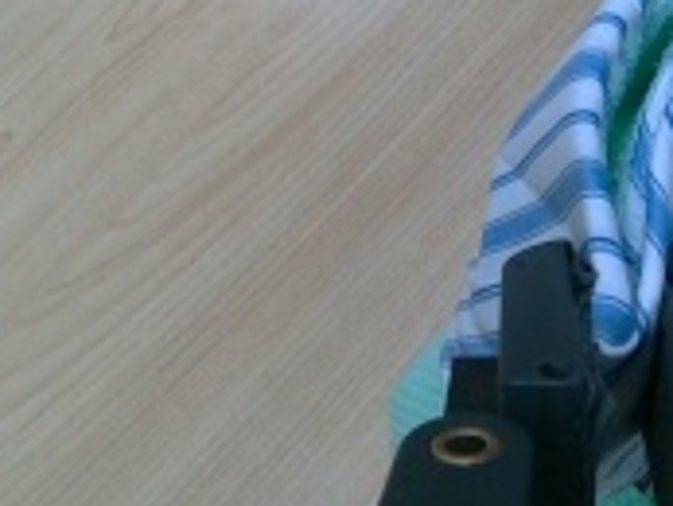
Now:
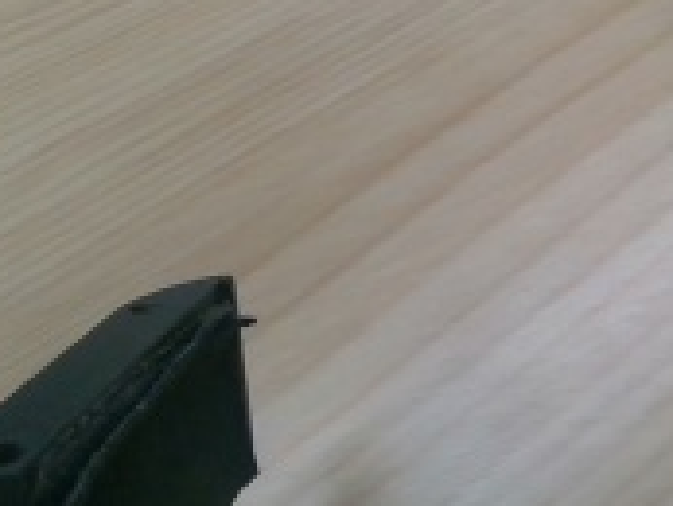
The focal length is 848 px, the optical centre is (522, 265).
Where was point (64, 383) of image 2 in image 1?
on the gripper
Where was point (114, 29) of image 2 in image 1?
out of view
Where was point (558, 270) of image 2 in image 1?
out of view
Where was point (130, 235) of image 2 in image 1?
out of view
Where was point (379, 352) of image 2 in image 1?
out of view
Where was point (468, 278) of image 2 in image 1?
out of view
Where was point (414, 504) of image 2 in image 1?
out of view
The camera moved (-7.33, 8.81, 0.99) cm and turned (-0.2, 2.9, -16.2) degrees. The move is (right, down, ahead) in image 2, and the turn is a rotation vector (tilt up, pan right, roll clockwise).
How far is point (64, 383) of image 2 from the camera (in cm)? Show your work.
In image 1: it moves with the camera, so can't triangulate
Depth by eye ≈ 6.8 cm
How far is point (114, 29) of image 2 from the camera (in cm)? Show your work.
In image 1: out of view, so can't triangulate
Depth by eye ≈ 16.6 cm
